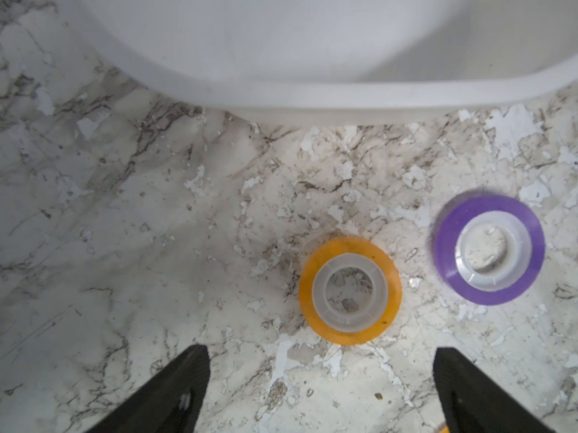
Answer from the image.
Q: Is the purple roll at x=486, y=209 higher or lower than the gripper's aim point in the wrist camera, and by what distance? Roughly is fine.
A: Roughly 4cm up.
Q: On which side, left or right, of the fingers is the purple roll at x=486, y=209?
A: Right, I think.
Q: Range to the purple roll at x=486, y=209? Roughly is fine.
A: It's 12cm away.
